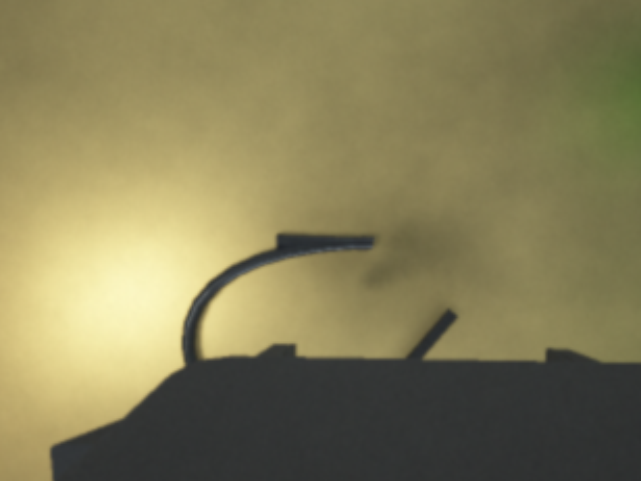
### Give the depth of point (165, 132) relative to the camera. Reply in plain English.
The depth of point (165, 132) is 21.4cm.

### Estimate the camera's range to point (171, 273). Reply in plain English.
Point (171, 273) sits 21.9cm from the camera.

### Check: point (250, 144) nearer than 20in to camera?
yes

